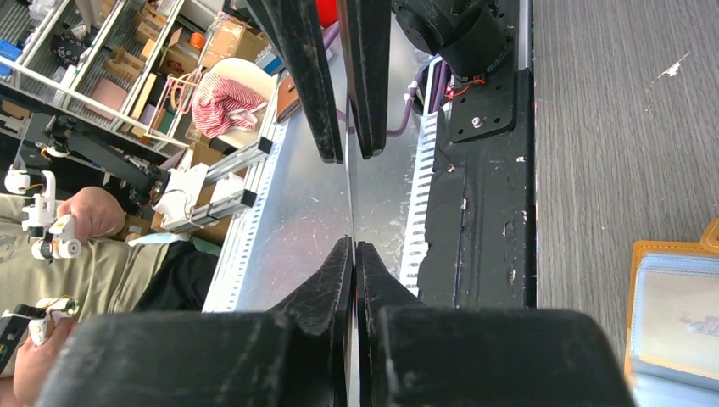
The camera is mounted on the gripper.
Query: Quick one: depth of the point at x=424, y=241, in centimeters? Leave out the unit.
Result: 36.9
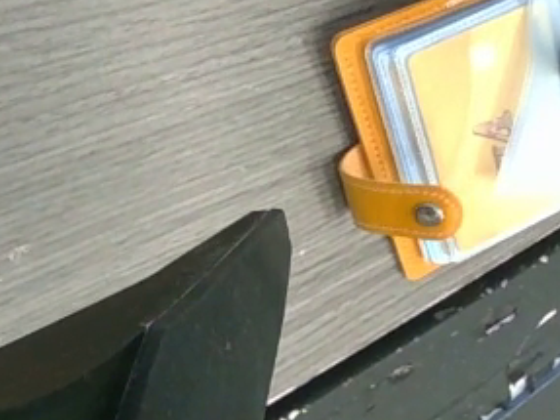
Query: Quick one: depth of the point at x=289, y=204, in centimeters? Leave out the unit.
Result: 28.4
